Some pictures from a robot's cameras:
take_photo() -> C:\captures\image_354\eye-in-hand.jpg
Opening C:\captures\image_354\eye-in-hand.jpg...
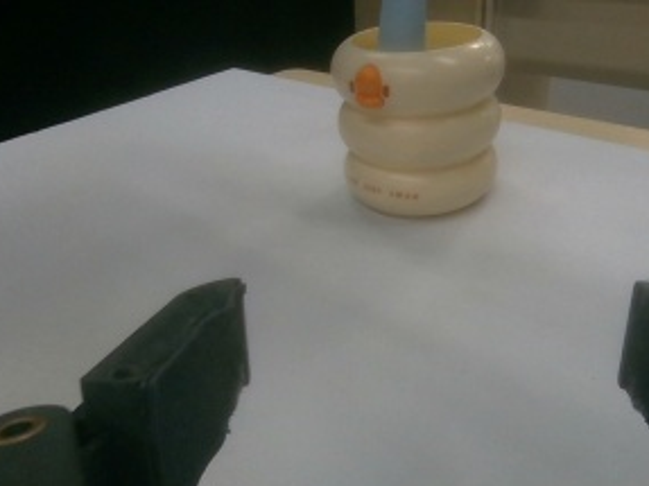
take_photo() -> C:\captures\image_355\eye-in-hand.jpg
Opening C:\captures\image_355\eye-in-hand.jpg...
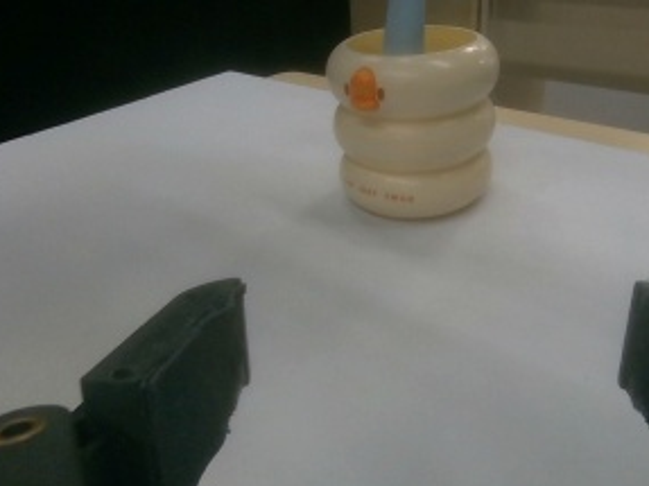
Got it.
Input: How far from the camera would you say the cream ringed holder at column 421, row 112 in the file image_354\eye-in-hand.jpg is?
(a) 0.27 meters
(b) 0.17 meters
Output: a
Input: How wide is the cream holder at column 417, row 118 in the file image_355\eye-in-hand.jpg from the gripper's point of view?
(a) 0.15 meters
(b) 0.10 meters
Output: b
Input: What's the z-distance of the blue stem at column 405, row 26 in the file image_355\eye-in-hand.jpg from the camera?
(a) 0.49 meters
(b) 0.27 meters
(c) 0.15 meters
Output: b
